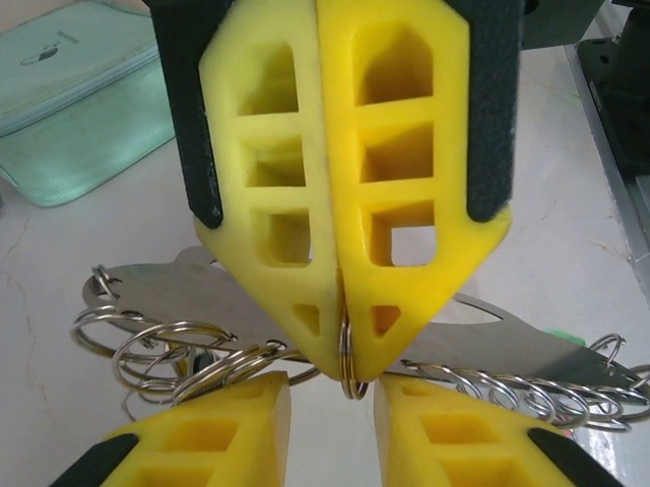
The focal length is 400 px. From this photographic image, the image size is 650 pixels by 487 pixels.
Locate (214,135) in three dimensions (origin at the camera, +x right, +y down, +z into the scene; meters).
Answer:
(-0.017, -0.017, 0.062)

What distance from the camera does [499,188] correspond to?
0.175 ft

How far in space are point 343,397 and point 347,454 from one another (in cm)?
2.8

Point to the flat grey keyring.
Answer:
[193,289]

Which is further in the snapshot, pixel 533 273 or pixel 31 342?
pixel 31 342

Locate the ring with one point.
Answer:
(349, 377)

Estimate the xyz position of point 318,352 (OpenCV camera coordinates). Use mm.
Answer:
(-1, 18, 67)

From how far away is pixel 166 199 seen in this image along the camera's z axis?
0.354 meters

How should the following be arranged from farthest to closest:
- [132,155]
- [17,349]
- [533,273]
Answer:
[132,155] > [17,349] > [533,273]

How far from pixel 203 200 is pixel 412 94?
3.7 cm

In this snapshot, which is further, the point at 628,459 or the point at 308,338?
the point at 628,459

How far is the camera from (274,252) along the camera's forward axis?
0.223 ft

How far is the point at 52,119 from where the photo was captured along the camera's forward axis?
0.329 m

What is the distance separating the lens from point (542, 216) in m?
0.270

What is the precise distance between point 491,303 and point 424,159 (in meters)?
0.198

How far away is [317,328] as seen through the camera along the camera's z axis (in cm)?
6.8

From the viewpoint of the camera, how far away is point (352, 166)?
0.057 metres

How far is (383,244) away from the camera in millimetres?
67

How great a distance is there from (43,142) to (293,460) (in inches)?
12.78
